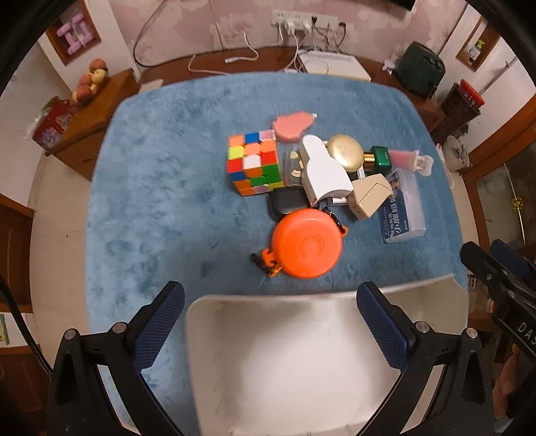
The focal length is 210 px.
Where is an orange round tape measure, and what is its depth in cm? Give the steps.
Position in the image: (306, 249)
Opposite edges: (289, 275), (323, 212)
Apparent span = √((323 - 289)² + (275 - 212)²) = 72 px
True span ≈ 7.4 cm
Depth = focal length × true span / apparent span = 210 × 7.4 / 72 = 21.6 cm
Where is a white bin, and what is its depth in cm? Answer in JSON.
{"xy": [296, 365], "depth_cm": 21.0}
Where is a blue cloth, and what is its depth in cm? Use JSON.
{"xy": [168, 215], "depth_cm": 25.0}
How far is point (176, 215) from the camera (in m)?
0.250
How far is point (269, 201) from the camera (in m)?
0.242
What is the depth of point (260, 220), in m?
0.253
